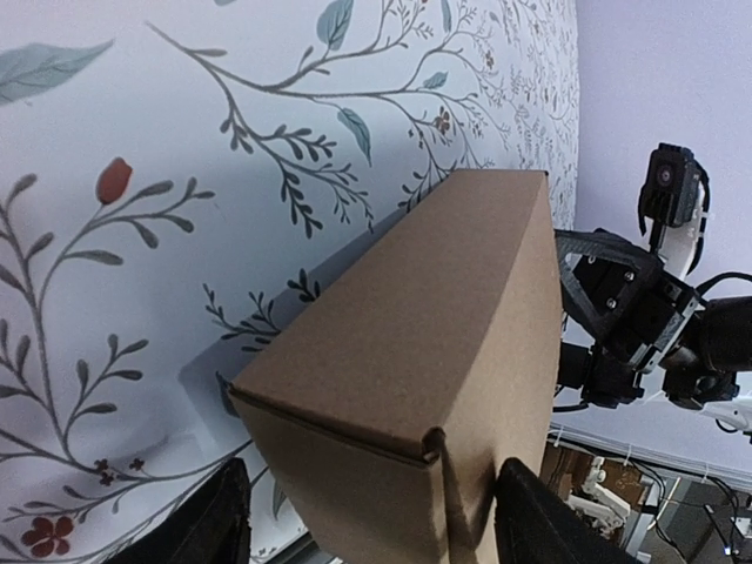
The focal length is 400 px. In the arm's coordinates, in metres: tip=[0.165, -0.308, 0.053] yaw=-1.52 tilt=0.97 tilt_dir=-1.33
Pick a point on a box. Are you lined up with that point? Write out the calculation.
Box: at (423, 353)
Where the gripper would land if it went straight down: (373, 483)
Offset right in the image: about 0.009 m
Offset up in the image: about 0.036 m
Image right, in the arm's axes = (cos(yaw), sin(yaw)) = (cos(-1.52), sin(-1.52)) = (0.051, -0.999)
Image up, in the arm's axes = (-sin(yaw), cos(yaw)) = (0.999, 0.051)
Move = offset right * image right + offset up * image up = 0.009 * (0.051, -0.999) + 0.036 * (0.999, 0.051) = (0.036, -0.007) m
New position = tip + move = (0.165, -0.308) + (0.036, -0.007) = (0.201, -0.315) m
Distance to move = sqrt(0.036^2 + (-0.007)^2) = 0.037 m
Lined up (within 0.02 m)? 0.037 >= 0.02, so no
